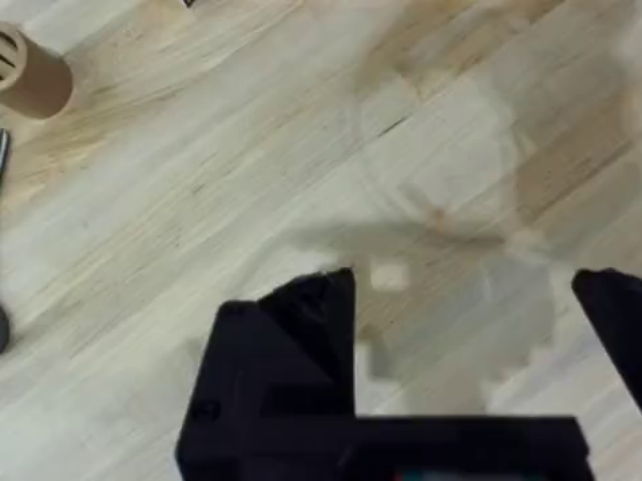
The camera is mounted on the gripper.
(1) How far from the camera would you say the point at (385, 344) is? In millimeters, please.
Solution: Depth: 400 mm.
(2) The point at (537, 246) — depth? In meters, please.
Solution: It's 0.394 m away.
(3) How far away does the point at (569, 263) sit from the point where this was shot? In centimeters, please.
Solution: I'd estimate 39.0 cm.
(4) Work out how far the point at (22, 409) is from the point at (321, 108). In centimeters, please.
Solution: They're about 35.9 cm apart.
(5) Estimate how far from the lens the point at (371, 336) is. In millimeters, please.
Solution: It's 401 mm away.
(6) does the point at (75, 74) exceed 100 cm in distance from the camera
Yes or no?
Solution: no
